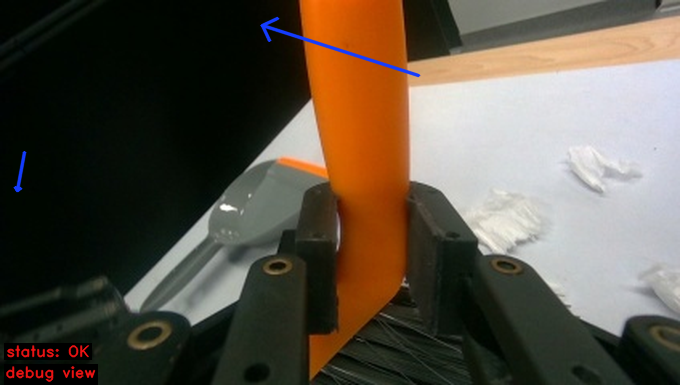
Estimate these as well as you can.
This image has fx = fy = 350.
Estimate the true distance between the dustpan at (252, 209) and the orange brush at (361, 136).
403 mm.
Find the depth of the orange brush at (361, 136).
86 mm.
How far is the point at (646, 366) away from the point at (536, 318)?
16 mm.
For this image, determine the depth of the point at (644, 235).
197 mm.
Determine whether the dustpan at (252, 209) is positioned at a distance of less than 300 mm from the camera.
No.
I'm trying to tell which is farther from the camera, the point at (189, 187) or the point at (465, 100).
The point at (189, 187).
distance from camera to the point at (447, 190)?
303 mm.
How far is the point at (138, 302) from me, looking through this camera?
450 mm.
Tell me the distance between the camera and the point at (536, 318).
56 mm.
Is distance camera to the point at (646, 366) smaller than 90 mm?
Yes.
